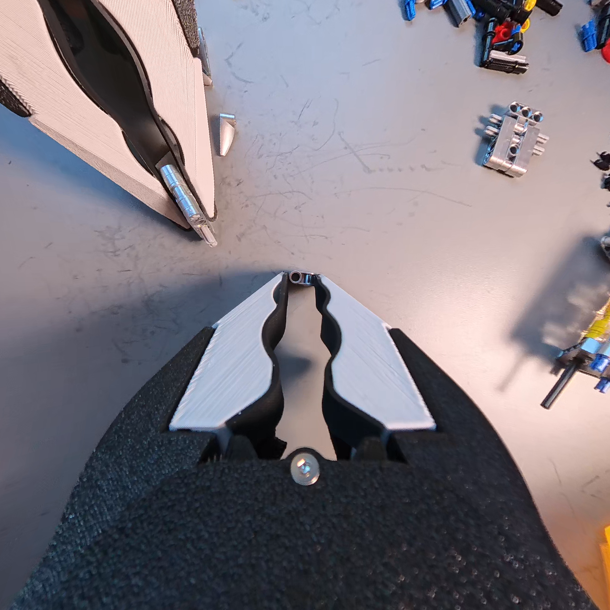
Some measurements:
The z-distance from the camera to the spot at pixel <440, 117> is 0.161 m.
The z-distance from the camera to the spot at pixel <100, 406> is 0.147 m.
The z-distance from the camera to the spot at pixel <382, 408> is 0.068 m.
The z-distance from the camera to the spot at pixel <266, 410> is 0.069 m.
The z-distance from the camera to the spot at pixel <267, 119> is 0.153 m.
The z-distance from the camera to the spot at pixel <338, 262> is 0.158 m.
